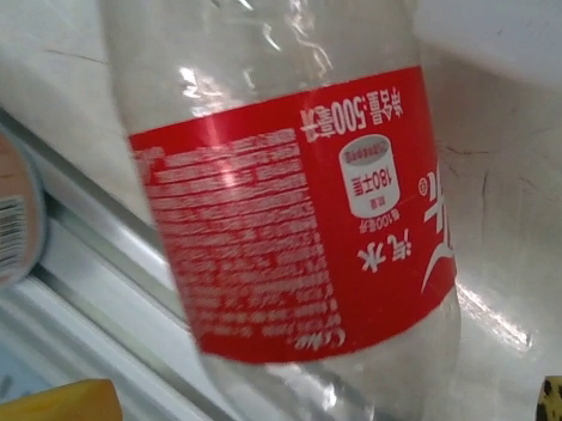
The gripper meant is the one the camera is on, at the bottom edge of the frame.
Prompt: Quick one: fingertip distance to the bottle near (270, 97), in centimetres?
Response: 5.9 cm.

